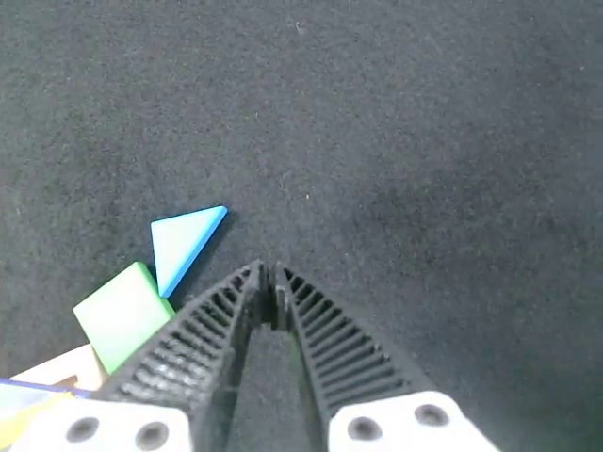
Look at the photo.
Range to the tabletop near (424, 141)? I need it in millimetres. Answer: 191 mm.
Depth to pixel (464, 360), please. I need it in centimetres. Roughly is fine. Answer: 17 cm.
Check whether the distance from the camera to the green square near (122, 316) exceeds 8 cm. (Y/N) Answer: Y.
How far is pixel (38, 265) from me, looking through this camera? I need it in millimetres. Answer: 205 mm.
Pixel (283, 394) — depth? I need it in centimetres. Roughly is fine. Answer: 18 cm.
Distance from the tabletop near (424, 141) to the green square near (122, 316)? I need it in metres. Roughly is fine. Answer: 0.15 m.
